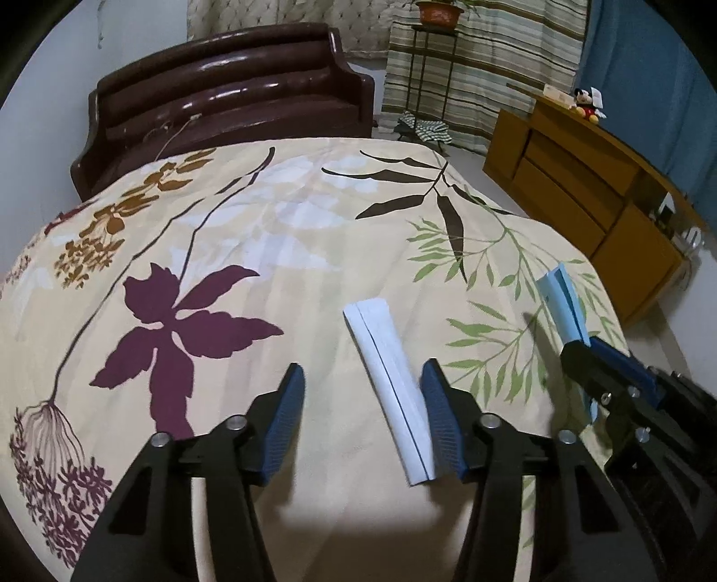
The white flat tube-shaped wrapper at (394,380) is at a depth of 4.7 inches.
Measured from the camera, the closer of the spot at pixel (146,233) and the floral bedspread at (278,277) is the floral bedspread at (278,277).
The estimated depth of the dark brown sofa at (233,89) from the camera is 49.7 inches.
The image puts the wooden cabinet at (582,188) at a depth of 34.4 inches.
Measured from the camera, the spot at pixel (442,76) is 53.4 inches away.
